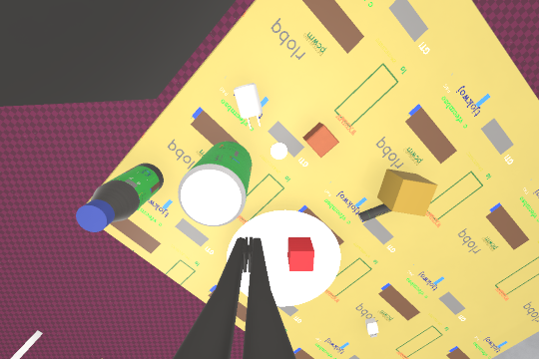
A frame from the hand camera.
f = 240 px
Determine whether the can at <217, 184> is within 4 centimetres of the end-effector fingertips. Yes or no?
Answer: No.
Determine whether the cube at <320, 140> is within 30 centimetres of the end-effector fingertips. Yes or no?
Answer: Yes.
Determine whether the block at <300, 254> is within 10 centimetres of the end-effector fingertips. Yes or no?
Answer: No.
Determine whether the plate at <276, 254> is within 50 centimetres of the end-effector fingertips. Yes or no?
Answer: Yes.
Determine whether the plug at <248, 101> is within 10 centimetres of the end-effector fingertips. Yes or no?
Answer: No.
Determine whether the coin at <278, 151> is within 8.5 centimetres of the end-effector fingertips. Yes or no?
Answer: No.
